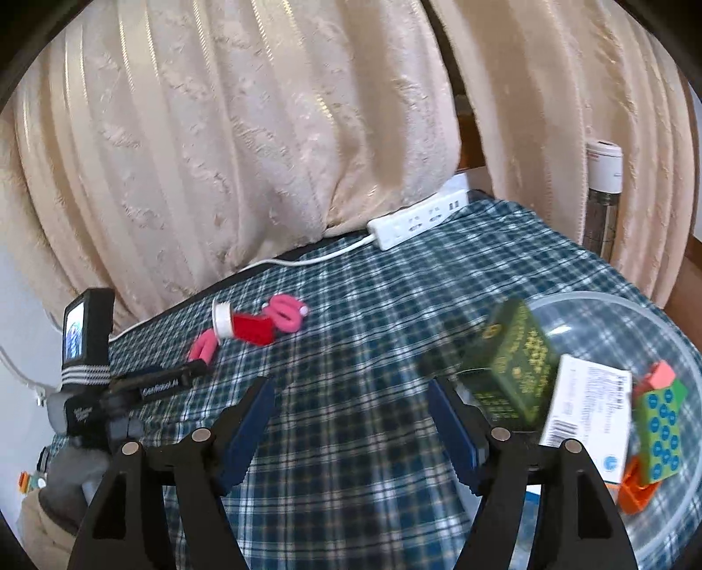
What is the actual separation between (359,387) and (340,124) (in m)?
0.401

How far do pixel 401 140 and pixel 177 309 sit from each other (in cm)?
56.6

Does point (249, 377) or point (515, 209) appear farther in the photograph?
point (515, 209)

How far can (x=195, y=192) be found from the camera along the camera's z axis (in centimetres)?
40.7

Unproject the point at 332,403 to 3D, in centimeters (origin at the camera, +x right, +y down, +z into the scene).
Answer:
(-1.7, 8.3, 22.7)

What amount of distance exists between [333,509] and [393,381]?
0.118 meters

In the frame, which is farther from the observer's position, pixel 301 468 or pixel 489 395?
pixel 301 468

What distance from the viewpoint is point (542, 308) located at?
0.189 m

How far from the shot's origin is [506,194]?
45.4cm

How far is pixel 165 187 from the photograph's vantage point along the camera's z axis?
0.388 m

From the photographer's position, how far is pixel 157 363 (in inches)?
15.08

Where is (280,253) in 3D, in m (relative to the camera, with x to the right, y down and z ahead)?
(-0.143, -0.109, 0.515)

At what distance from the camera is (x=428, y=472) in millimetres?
155

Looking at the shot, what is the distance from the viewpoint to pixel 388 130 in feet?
1.102

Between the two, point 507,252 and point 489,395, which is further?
point 507,252

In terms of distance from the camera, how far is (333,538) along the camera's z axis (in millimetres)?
135

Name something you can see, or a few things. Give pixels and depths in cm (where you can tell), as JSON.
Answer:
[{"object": "clear bowl", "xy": [605, 307]}, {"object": "white box", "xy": [588, 412]}, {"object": "white power strip", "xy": [417, 219], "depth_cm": 40.0}, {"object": "dark green box", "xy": [513, 359], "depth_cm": 13.7}]

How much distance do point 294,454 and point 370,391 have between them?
0.279 ft
